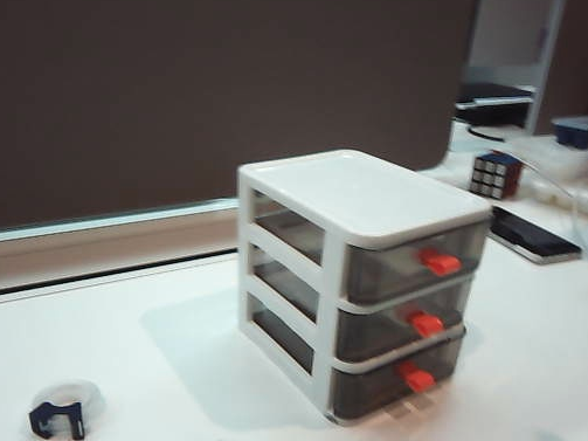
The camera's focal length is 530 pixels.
Query: For my lab report, what is the width of the drawer (cm)? A rough figure will do.
Result: 20 cm
Query: Length of the straight line joining the drawer at (361, 207) and the dark phone at (537, 234) (cm)? A rough figure will do.
Result: 45 cm
